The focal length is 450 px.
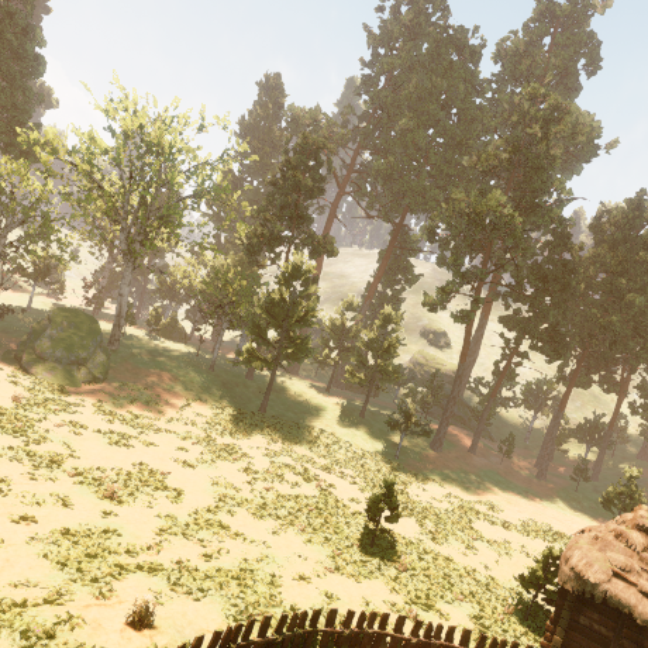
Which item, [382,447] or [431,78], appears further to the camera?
[431,78]

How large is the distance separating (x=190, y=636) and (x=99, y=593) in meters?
2.81

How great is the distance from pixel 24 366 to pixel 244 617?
28325 mm

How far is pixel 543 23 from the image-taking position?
6284cm

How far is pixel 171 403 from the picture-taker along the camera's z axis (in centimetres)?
3579

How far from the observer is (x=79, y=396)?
3162 cm

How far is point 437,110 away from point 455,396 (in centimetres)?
3413

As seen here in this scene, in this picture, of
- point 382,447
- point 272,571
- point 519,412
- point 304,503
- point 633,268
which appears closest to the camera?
point 272,571

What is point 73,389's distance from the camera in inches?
1287

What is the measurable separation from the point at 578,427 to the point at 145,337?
51.9m

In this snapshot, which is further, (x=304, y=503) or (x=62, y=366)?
(x=62, y=366)

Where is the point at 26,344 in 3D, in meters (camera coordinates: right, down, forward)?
(-22.86, 1.74, 35.16)

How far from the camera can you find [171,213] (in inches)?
1451

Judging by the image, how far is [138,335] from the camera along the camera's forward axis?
50.9 meters

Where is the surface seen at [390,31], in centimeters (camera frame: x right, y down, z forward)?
(906, -3875, 6342)

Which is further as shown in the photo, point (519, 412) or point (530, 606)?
point (519, 412)

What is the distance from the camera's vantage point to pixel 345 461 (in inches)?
1375

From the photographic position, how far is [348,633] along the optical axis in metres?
13.4

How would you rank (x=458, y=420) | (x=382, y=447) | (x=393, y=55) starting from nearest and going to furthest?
(x=382, y=447) < (x=458, y=420) < (x=393, y=55)

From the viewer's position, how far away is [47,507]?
54.5 feet

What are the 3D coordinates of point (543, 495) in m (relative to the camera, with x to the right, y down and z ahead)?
(21.55, 16.93, 42.59)

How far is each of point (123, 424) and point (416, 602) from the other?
20786 mm

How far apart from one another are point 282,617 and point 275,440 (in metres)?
22.8
